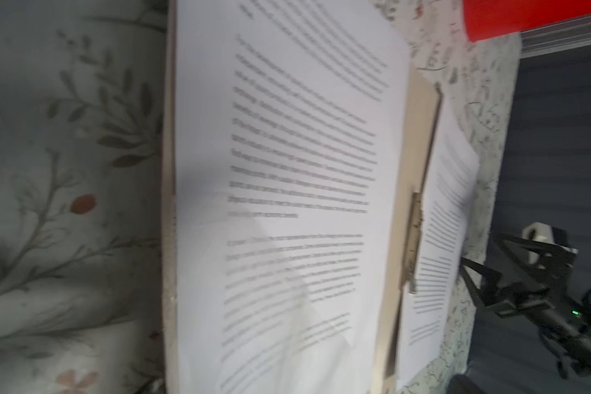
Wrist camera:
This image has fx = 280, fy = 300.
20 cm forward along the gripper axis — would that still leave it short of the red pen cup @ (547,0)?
Yep.

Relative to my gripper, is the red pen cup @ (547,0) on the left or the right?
Right.

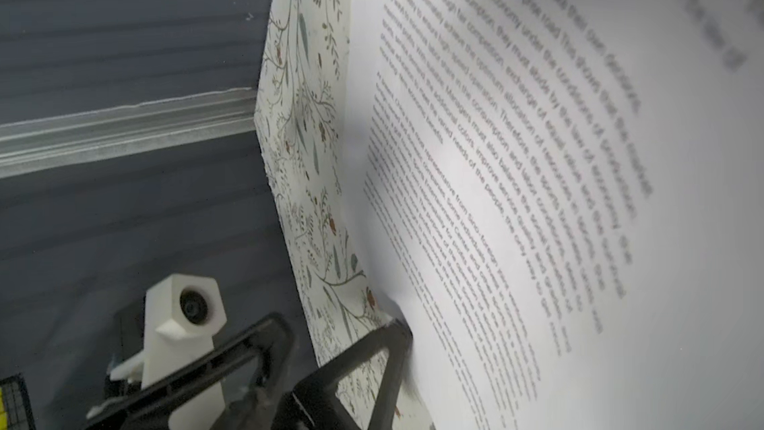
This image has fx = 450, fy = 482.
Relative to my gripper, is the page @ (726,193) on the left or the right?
Right.

